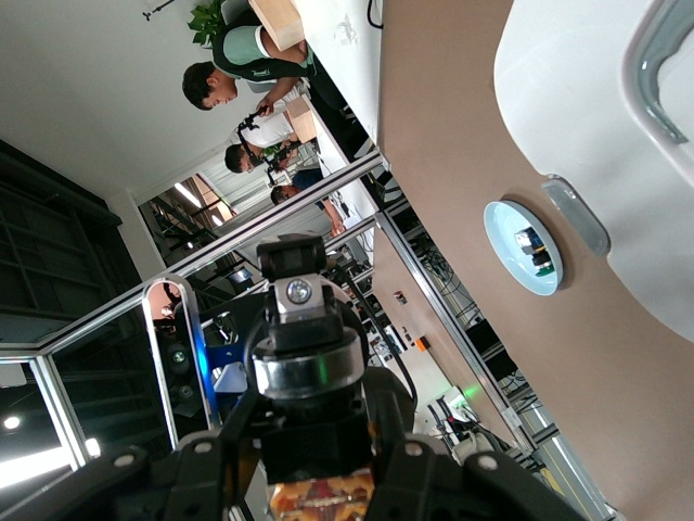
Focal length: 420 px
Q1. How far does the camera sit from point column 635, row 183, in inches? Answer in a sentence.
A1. The z-distance from the camera to point column 635, row 183 is 8.8 inches.

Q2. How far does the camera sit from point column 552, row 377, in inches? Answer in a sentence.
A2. The z-distance from the camera to point column 552, row 377 is 37.8 inches.

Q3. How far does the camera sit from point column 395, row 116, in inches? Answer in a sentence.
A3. The z-distance from the camera to point column 395, row 116 is 38.8 inches.

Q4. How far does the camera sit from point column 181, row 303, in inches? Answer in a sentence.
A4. The z-distance from the camera to point column 181, row 303 is 9.8 inches.

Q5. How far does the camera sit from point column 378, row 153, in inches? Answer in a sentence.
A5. The z-distance from the camera to point column 378, row 153 is 50.1 inches.

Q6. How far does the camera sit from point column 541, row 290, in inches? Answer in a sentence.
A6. The z-distance from the camera to point column 541, row 290 is 28.5 inches.

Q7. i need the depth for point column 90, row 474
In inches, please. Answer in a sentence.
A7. From the lens, point column 90, row 474 is about 4.1 inches away.

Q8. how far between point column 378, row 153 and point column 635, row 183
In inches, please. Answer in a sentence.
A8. The distance from point column 378, row 153 to point column 635, row 183 is 42.8 inches.

